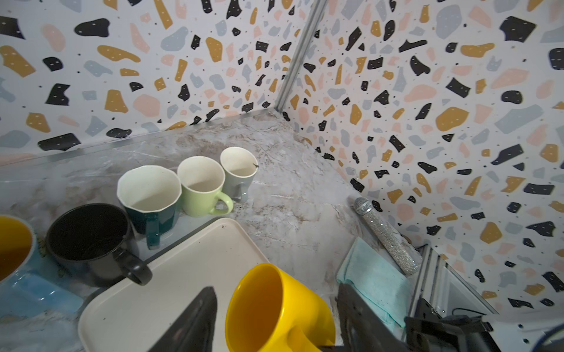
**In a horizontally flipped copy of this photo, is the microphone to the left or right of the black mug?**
left

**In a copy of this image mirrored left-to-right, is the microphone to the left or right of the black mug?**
left

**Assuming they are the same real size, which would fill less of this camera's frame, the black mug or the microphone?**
the microphone

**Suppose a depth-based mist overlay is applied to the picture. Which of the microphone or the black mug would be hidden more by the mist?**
the microphone

